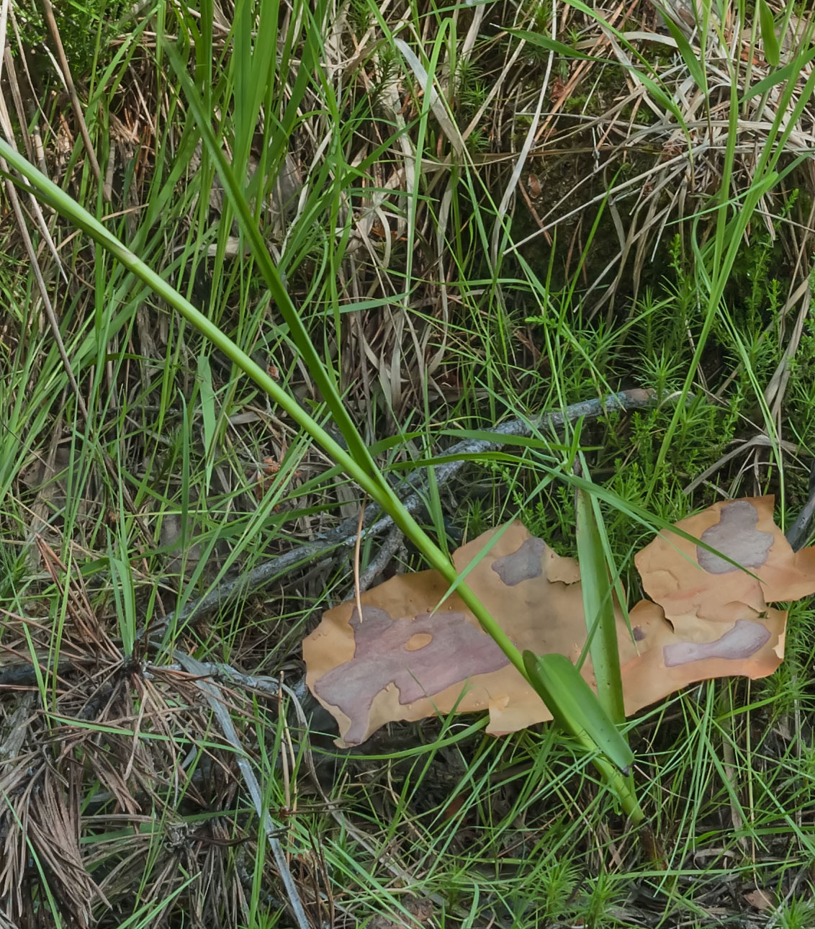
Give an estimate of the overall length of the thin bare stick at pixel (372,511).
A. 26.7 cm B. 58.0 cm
A
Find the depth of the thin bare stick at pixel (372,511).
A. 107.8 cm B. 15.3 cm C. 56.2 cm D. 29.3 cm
C
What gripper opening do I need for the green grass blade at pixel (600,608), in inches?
0.5 in
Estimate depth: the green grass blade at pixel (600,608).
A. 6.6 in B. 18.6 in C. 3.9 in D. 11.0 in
B
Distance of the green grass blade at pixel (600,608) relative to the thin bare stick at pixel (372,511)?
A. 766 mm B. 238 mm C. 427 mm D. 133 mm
D
